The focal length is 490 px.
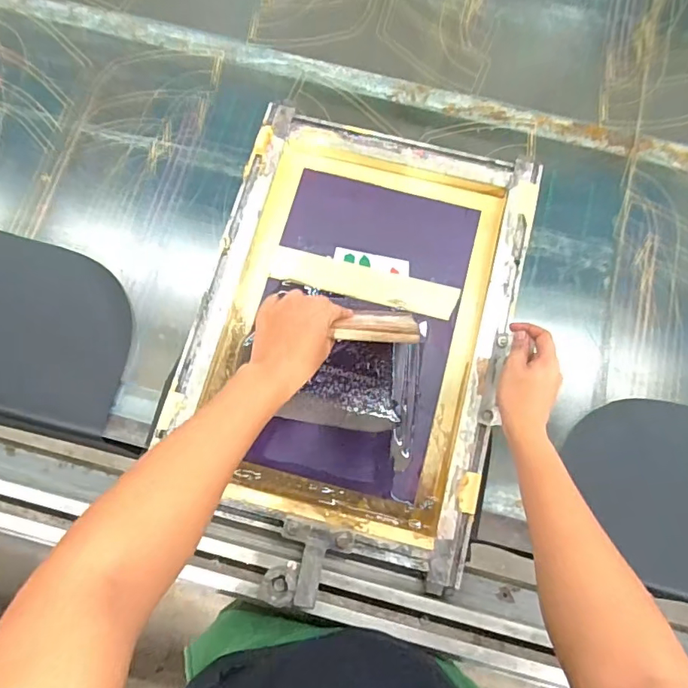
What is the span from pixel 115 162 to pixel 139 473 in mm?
525

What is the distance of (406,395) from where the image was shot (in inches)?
25.23

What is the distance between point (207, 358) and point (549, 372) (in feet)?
1.348

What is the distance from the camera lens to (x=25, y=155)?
27.66 inches

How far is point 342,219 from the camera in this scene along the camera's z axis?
0.685 m

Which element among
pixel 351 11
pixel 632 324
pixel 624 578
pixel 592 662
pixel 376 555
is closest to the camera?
pixel 592 662

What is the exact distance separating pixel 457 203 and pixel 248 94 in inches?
13.62

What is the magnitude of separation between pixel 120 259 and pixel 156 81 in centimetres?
27.7

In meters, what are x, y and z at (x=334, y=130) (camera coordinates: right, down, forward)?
(-0.013, -0.297, 0.686)

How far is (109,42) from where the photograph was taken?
0.740 metres

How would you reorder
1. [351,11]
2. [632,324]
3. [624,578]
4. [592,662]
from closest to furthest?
[592,662]
[624,578]
[632,324]
[351,11]

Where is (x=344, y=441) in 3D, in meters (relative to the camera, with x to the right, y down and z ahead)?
(0.000, 0.124, 0.630)

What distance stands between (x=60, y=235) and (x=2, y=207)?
9.8cm

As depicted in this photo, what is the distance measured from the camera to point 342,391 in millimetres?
640

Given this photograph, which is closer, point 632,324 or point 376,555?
point 376,555

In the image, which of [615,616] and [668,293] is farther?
[668,293]

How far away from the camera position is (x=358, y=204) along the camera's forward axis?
685mm

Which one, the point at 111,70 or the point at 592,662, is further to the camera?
the point at 111,70

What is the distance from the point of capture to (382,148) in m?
0.685

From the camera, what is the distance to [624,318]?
66.8 cm

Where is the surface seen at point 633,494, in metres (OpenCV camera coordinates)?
(0.400, 0.208, 0.681)

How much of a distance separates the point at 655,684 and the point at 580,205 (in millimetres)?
580

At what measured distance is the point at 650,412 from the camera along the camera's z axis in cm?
65.4
